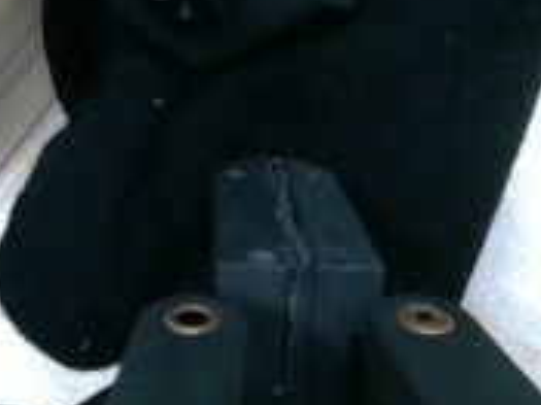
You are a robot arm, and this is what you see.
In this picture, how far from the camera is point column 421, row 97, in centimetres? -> Roughly 10.7 centimetres.
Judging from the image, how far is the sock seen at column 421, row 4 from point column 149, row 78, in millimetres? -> Roughly 45 millimetres.
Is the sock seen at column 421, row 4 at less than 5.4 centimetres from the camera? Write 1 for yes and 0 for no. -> 0
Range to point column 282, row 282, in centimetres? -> Roughly 7.5 centimetres.
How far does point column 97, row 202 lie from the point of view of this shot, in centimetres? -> Roughly 9.7 centimetres.
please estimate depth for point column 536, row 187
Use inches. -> Roughly 4.8 inches.
